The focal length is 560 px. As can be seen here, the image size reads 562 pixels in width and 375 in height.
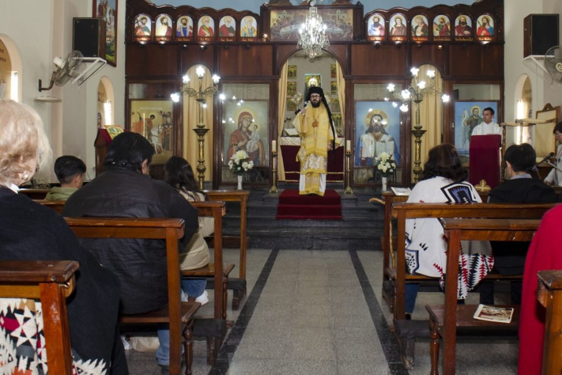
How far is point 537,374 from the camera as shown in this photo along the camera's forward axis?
2150 mm

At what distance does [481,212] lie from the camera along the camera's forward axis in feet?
12.6

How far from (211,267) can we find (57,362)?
9.16ft

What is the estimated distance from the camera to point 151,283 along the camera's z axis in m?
3.17

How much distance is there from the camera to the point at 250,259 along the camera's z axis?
26.4ft

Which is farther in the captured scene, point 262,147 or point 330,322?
point 262,147

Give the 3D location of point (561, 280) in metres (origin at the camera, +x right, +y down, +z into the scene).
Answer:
(0.80, 0.27, 1.59)

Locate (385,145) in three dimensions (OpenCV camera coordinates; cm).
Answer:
(264, -106, 1402)

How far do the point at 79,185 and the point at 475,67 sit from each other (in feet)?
37.5

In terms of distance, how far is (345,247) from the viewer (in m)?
9.04

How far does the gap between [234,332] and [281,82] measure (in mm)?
11086

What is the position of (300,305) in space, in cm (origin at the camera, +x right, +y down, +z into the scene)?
(19, 115, 540)

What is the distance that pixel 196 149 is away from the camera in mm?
15625

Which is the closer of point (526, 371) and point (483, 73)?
point (526, 371)

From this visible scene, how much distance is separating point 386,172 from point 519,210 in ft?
28.7

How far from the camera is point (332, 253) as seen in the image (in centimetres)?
868

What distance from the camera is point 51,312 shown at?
5.31 ft

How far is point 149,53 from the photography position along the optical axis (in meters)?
14.2

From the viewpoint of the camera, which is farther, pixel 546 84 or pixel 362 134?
pixel 362 134

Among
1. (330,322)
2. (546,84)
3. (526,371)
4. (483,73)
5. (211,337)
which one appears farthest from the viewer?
(483,73)

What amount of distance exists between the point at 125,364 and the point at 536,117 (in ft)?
37.1

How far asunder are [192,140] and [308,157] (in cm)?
511

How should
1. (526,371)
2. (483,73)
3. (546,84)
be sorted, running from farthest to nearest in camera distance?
(483,73), (546,84), (526,371)
